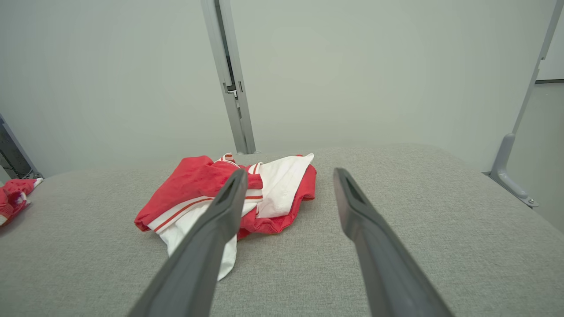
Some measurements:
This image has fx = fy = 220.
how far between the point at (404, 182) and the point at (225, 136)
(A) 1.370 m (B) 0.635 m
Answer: B
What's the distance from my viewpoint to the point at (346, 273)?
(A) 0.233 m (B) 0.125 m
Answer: A
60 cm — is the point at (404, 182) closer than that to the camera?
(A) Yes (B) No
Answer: A
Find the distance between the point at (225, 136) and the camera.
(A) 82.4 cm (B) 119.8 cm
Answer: A
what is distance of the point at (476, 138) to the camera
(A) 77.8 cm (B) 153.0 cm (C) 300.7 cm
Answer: A
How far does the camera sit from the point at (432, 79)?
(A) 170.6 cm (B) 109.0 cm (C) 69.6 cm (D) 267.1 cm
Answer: C
